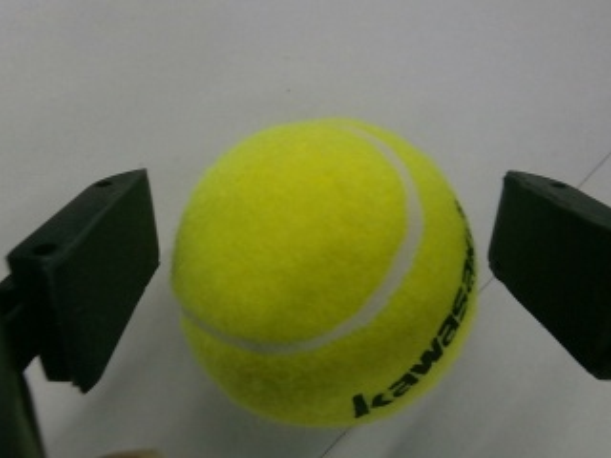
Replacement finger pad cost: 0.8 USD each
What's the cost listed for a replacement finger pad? A replacement finger pad is listed at 0.8 USD.
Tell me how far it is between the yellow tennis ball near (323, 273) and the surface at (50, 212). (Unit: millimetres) I'd say 95 mm.
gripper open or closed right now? Open, fingers apart
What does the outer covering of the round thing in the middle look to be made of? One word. Felt
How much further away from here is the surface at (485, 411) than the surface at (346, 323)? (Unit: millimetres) 63 mm more distance.
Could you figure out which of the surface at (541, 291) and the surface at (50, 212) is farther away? That's the surface at (50, 212).
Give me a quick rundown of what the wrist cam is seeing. A bright yellow tennis ball with a pale curved seam and dark lettering sits on a plain whitish surface. Two dark gripper fingers are on either side of it, with a gap between them and the ball. A thin dark line runs diagonally across the surface.
